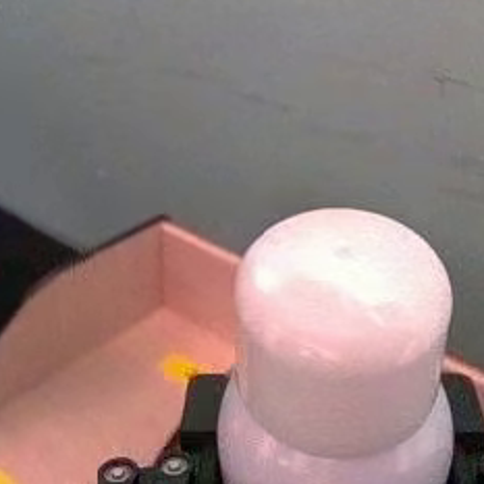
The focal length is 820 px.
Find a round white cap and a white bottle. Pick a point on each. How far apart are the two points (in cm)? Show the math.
Round white cap: at (345, 298), depth ≈ 11.6 cm
White bottle: at (335, 428), depth ≈ 12.0 cm
Difference across the image ≈ 2.0 cm
Depth difference = 12.0 - 11.6 = 0.4 cm
Total distance = √(difference across the image² + depth difference²) = √(2.0² + 0.4²) = 2.0 cm
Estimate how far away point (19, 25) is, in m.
0.616
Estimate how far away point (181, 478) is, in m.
0.135
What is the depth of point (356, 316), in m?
0.114
